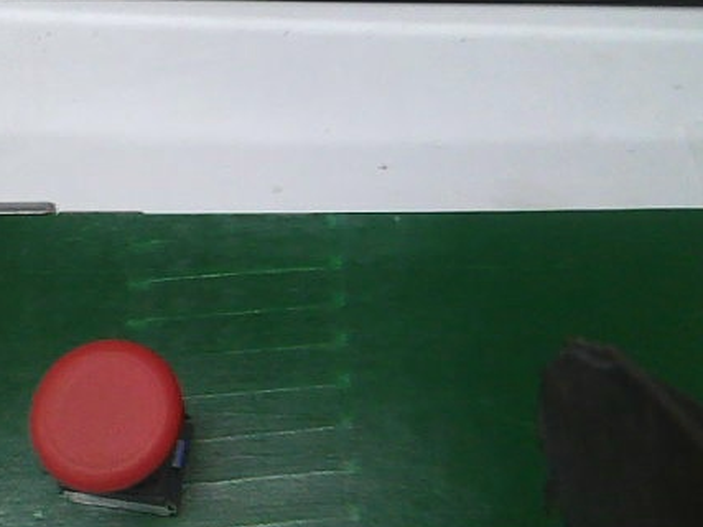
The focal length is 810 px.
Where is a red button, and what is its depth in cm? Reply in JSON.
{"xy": [109, 402], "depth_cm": 22.7}
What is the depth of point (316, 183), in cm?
39.1
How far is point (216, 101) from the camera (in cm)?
41.1
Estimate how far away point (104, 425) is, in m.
0.224
